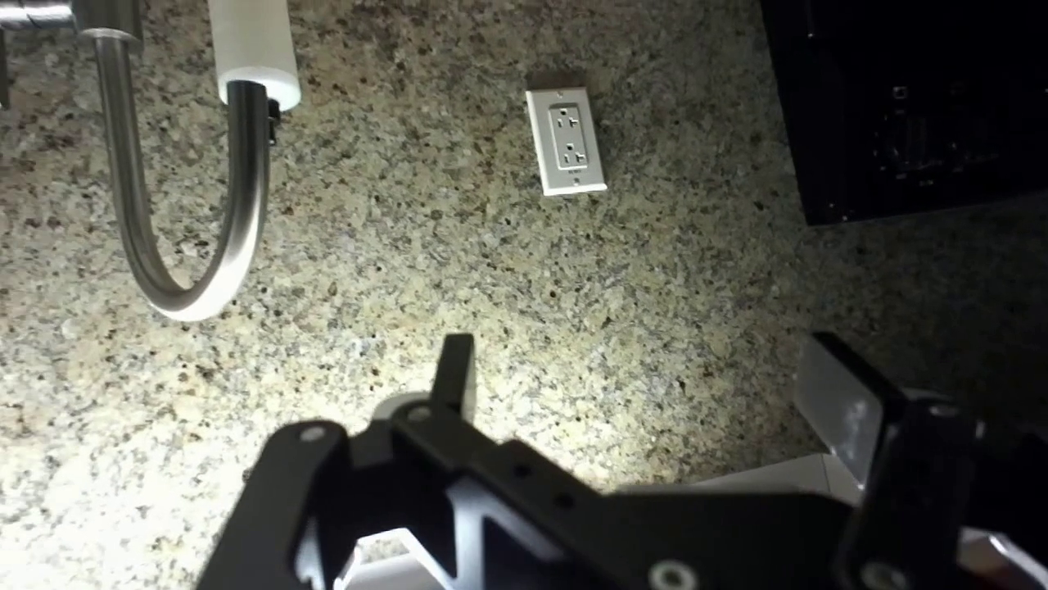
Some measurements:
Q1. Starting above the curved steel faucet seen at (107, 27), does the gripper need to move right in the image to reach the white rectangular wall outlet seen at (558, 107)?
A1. yes

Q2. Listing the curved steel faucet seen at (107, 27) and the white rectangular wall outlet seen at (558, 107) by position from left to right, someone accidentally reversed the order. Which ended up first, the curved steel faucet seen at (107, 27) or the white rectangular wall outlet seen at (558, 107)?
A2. the white rectangular wall outlet

